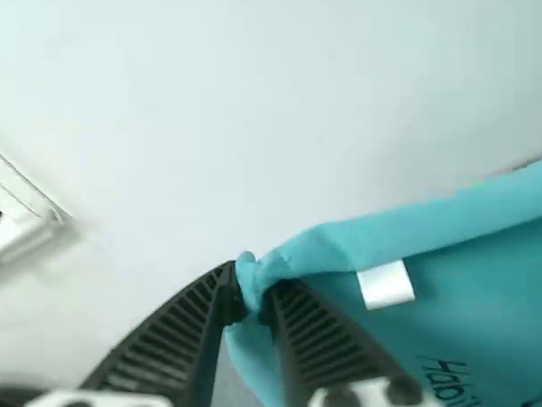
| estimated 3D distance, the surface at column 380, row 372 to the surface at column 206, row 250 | 0.53 metres |
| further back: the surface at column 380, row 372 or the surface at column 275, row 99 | the surface at column 275, row 99 |
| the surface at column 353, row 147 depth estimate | 0.53 metres |
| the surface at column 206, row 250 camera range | 0.60 metres |
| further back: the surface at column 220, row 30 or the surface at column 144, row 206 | the surface at column 144, row 206 |
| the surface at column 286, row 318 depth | 0.11 metres |
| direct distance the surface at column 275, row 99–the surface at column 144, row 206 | 0.23 metres |
